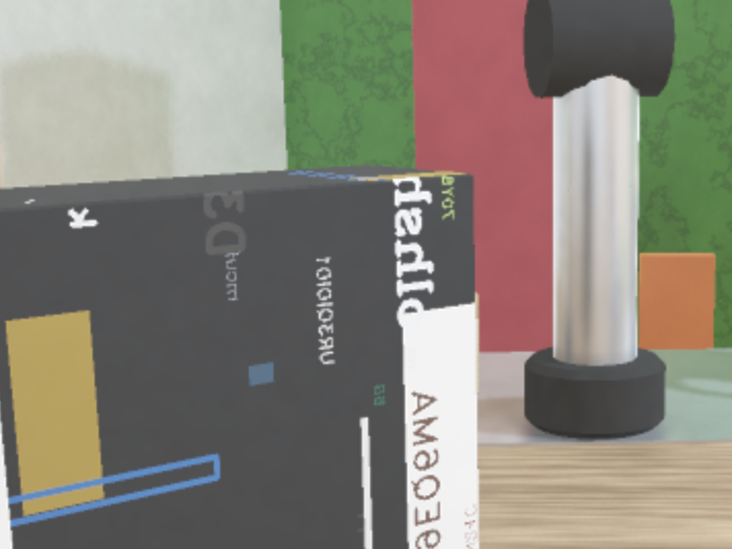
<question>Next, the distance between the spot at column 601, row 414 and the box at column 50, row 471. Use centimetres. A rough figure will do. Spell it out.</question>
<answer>Thirty-four centimetres.</answer>
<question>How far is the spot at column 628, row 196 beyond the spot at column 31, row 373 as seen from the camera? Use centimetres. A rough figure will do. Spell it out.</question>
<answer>Twenty-nine centimetres.</answer>
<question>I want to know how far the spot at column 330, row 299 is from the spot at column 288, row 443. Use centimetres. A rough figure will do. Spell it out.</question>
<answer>Four centimetres.</answer>
